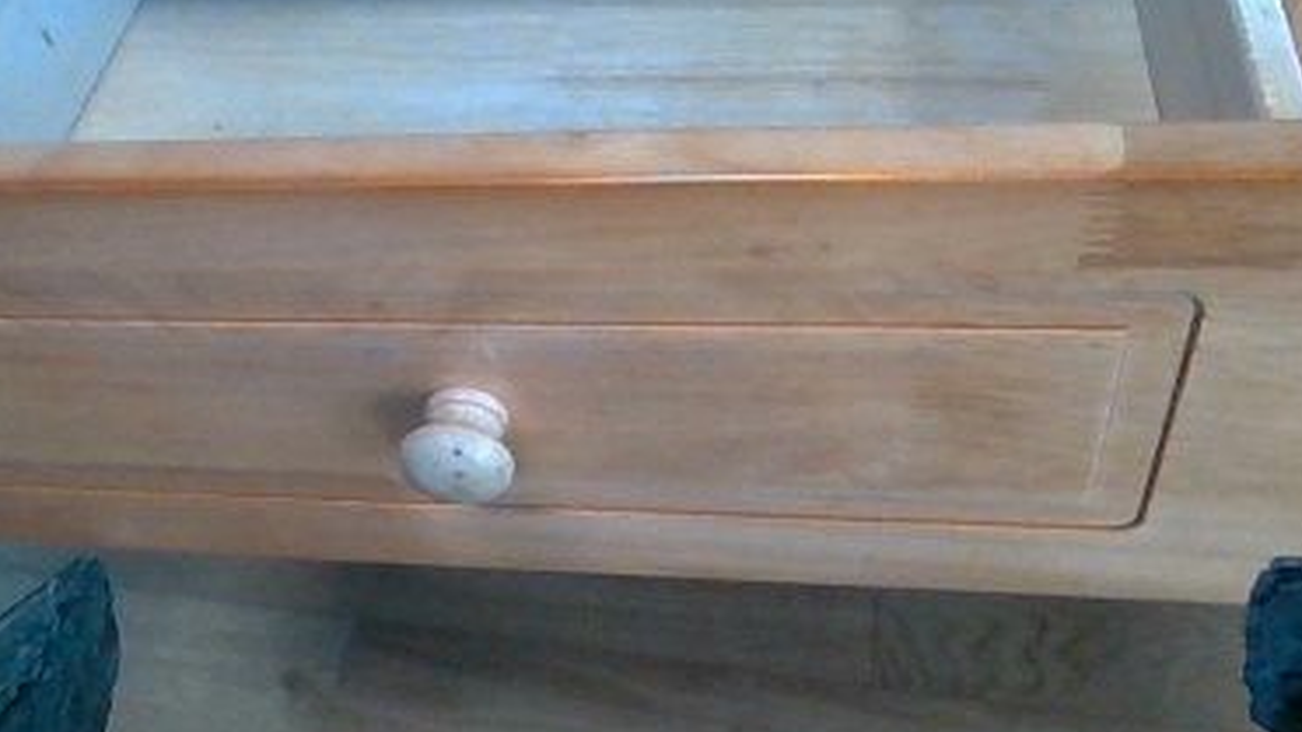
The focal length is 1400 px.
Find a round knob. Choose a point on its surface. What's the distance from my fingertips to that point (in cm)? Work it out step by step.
Where the fingertips would meet: at (656, 597), depth ~ 10.0 cm
Round knob: at (456, 457), depth ~ 29.1 cm
Ahead = object depth - fingertip depth = 29.1 - 10.0 = 19.1 cm
Right of the fingertips ~ -2.7 cm
Down from the fingertips ~ 1.3 cm
Total distance = sqrt(ahead**2 + right**2 + down**2) = sqrt(19.1**2 + (-2.7)**2 + 1.3**2) = 19.3 cm
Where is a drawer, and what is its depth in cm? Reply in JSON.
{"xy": [512, 54], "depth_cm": 44.9}
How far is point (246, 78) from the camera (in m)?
0.463
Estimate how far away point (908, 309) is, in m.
0.261
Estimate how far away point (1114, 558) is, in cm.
31.4
